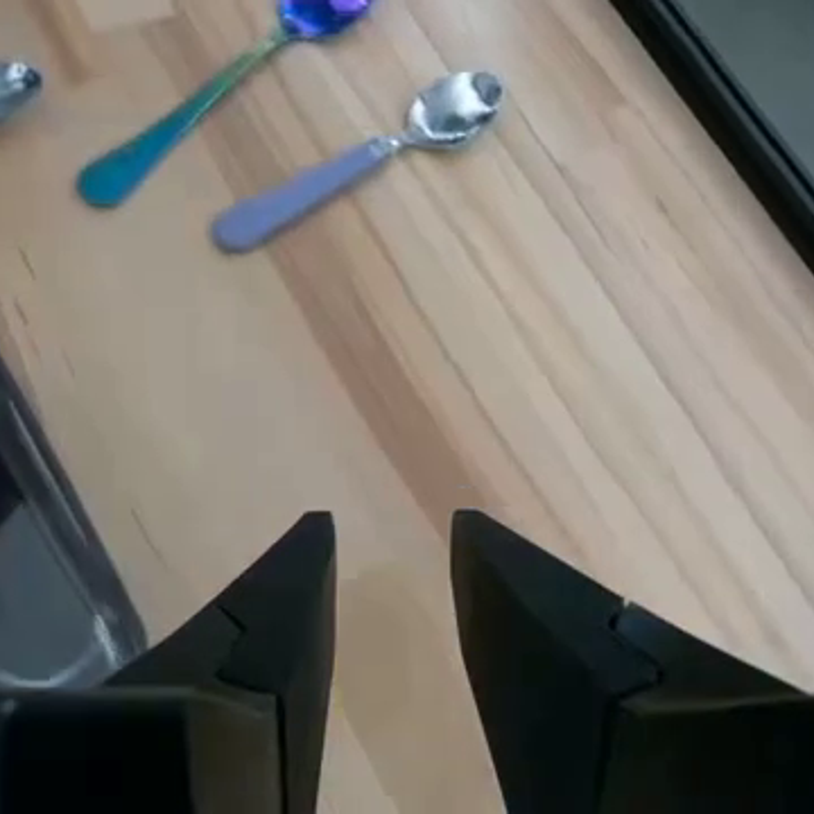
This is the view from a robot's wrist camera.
Q: In a mirrored, selfie-style preview of this shot, which way from the iridescent spoon located at (120, 179) is the silver spoon located at (457, 105): right or left?
A: Left
Q: If the iridescent spoon located at (120, 179) were turned to face the silver spoon located at (457, 105), would it be facing to the right or left in the photo?
A: Right
